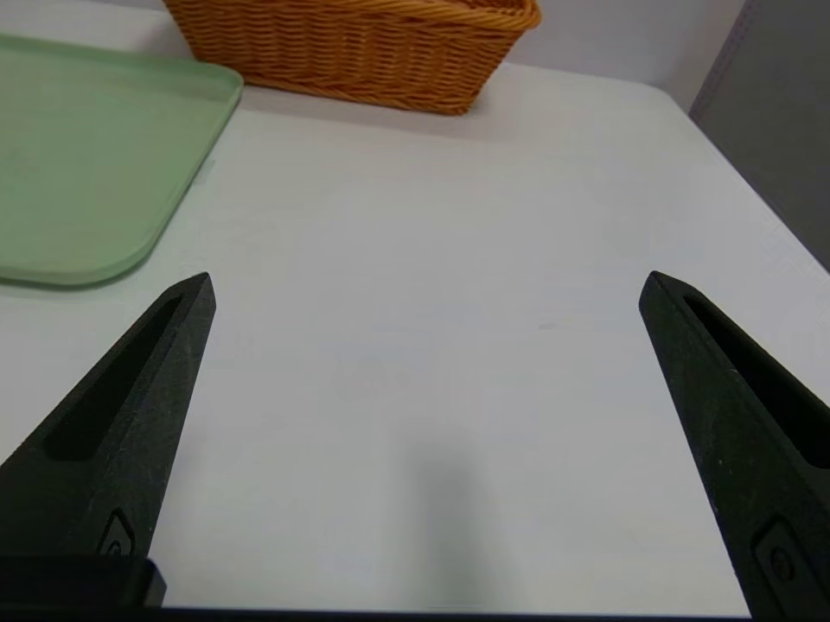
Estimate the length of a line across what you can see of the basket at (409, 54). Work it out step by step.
True size ≈ 23.7 cm
Opposite edges: (196, 57), (503, 57)
Size in the image = 503 − 196 = 307 px
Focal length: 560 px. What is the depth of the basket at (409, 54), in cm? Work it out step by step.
Depth = focal length × true size / size in the image = 560 × 23.7 / 307 = 43.2 cm
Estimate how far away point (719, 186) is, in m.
0.424
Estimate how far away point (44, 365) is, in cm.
22.2
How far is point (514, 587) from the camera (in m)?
0.182
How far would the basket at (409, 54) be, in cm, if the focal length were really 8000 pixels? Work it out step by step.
Depth = focal length × true size / size in the image = 8000 × 23.7 / 307 = 617.6 cm
